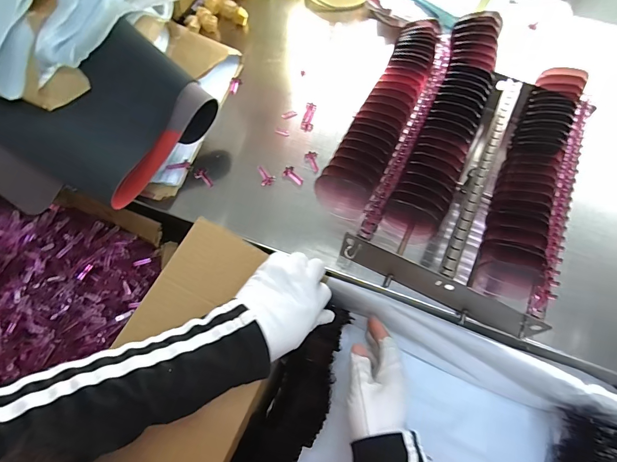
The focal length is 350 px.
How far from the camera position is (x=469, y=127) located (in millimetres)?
359

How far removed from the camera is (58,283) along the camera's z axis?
1.494 ft

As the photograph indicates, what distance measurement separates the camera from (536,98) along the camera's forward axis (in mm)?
416

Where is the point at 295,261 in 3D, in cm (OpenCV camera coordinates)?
(-1.3, 3.2, 36.5)

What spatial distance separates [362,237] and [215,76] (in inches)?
13.55

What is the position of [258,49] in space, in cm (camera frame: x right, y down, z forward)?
(-9.9, -36.1, 70.3)

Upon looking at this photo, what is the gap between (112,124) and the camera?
438mm

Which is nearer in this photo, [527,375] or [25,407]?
[25,407]

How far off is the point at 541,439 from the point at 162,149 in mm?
548

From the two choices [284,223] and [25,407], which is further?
[284,223]

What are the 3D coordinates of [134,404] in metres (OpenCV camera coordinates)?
(-0.125, 0.125, 0.254)

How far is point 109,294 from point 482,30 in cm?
56.2

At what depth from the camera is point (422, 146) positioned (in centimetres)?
35.6

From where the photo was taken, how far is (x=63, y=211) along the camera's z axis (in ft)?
1.62

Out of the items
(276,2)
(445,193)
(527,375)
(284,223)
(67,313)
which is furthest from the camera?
(284,223)

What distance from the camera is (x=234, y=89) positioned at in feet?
1.72

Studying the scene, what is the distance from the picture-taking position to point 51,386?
24.2 centimetres

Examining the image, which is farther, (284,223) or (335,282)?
(284,223)

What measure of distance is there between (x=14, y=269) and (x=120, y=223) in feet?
0.50

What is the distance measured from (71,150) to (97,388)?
311 millimetres

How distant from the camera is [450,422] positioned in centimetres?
40.9

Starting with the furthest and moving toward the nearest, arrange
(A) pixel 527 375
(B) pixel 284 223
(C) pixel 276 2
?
1. (B) pixel 284 223
2. (C) pixel 276 2
3. (A) pixel 527 375

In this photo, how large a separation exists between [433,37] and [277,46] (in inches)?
14.76
